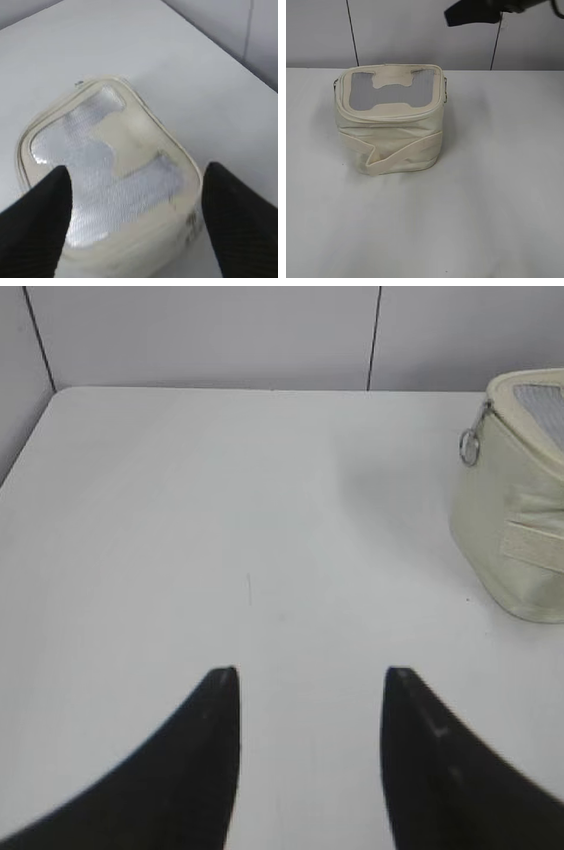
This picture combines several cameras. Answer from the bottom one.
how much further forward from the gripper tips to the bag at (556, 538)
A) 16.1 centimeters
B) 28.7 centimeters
B)

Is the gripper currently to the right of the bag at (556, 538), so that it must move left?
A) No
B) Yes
A)

